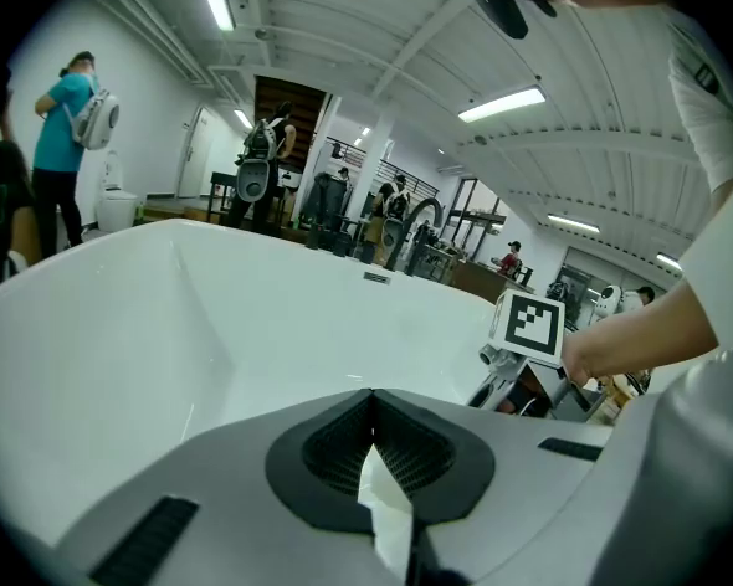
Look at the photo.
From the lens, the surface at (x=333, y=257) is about 599 mm away.
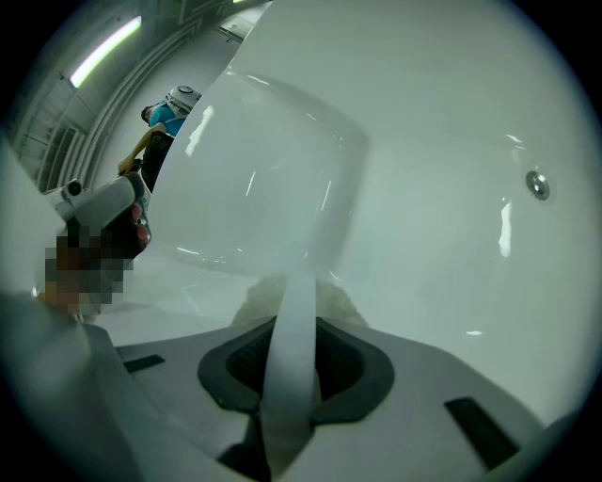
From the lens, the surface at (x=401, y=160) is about 277 mm away.
